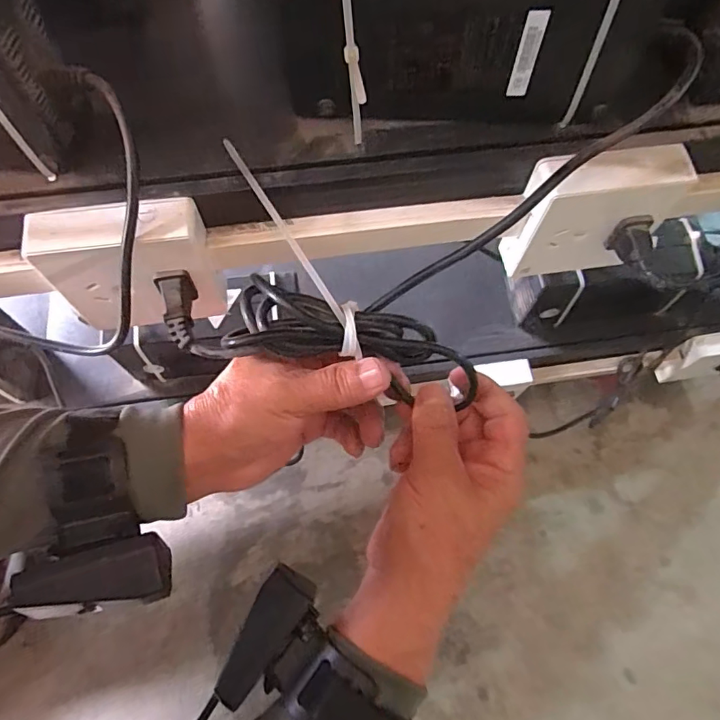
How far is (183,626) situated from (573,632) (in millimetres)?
466

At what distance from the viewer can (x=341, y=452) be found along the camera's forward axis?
27.49 inches

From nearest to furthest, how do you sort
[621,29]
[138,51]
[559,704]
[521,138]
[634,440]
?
[621,29]
[521,138]
[138,51]
[559,704]
[634,440]

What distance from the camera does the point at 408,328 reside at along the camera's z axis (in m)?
0.284

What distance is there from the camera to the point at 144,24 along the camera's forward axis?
32.4 cm

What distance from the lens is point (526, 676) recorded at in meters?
0.595

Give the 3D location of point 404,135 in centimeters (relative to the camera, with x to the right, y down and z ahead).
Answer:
(2.5, -12.7, 28.9)

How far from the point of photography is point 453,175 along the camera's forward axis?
28.7cm

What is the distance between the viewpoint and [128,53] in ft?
1.095

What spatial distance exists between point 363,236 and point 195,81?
0.539 ft

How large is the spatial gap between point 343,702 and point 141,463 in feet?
0.508

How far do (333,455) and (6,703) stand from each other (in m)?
0.461

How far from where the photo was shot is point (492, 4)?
0.234m

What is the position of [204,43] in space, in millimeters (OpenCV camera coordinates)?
(-102, -206, 334)

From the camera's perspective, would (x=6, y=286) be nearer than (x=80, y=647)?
Yes

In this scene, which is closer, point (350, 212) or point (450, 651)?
point (350, 212)

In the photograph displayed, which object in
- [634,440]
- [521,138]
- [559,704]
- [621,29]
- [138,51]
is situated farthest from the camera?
[634,440]

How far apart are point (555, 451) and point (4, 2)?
0.690 meters

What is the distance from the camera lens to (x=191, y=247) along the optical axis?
27.3cm

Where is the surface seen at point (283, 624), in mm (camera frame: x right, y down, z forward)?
(-42, 145, 281)

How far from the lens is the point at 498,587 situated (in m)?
0.622

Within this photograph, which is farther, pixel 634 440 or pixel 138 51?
pixel 634 440

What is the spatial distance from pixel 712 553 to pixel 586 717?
262mm
